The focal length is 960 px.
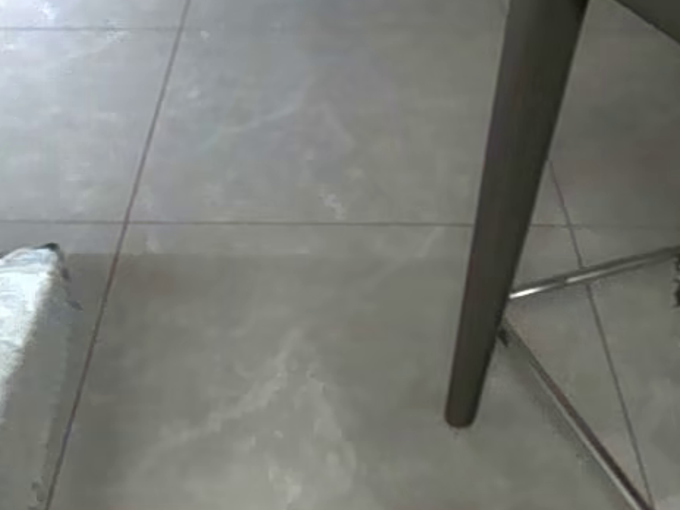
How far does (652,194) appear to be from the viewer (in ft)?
4.493

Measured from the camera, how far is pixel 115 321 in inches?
44.88

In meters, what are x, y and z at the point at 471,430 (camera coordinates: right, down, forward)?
(0.140, 0.188, 1.017)

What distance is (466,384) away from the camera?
968 mm

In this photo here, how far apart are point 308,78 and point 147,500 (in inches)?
35.02

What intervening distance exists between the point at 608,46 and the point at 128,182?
0.889 metres

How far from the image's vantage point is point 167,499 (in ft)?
3.058

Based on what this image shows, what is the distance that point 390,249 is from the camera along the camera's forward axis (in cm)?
126.0

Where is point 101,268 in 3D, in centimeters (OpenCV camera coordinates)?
(-30.8, 1.8, 121.6)

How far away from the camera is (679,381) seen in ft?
3.542

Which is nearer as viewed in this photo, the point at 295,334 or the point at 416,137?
the point at 295,334

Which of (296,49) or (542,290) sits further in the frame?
(296,49)

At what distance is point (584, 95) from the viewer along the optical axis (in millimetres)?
1587

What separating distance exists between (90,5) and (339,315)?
1.003 meters

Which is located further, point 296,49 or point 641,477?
point 296,49

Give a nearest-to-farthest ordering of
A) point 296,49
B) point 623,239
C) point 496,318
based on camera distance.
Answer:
point 496,318, point 623,239, point 296,49

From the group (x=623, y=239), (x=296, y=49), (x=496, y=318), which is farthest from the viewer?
(x=296, y=49)

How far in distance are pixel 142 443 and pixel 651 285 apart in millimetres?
661

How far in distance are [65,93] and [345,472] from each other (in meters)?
0.911

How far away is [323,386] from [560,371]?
0.890 ft

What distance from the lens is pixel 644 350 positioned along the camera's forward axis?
3.665 ft

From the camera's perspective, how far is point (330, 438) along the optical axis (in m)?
1.001

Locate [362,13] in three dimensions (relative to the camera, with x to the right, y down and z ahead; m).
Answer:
(0.040, -0.447, 1.813)
